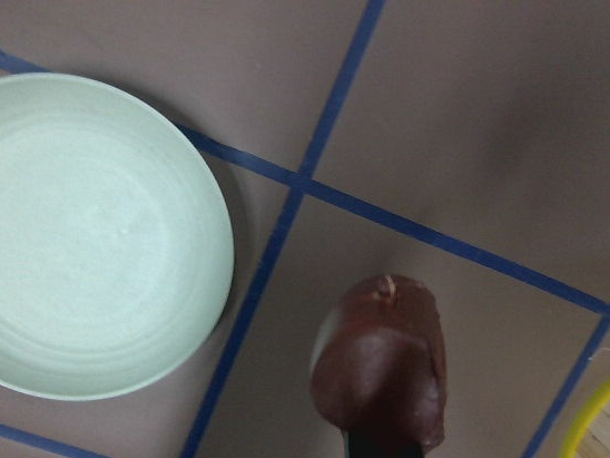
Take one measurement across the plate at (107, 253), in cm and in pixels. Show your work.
Real size ≈ 19.5 cm
Edge pixels: (106, 85), (106, 397)
Apparent size = 397 − 85 = 312 px
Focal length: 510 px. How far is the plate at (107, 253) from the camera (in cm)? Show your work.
Depth = focal length × real size ÷ apparent size = 510 × 19.5 ÷ 312 = 31.9 cm
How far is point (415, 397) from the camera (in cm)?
14.2
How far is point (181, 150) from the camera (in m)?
0.31
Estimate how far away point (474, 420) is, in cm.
38.6
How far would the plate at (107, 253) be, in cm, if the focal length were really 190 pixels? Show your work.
Depth = focal length × real size ÷ apparent size = 190 × 19.5 ÷ 312 = 11.9 cm
